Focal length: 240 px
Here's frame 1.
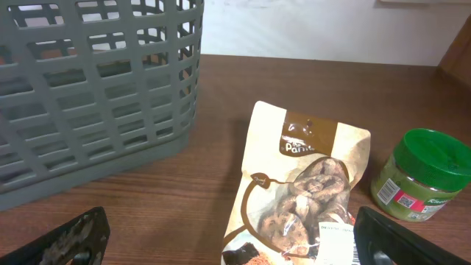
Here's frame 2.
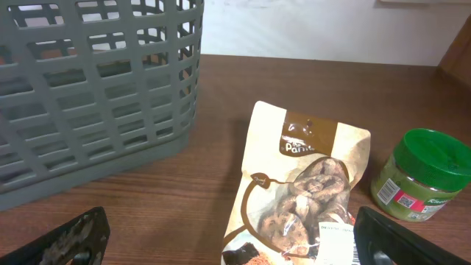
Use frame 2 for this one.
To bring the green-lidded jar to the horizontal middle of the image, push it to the left.
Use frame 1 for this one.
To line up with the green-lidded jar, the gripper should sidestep right.
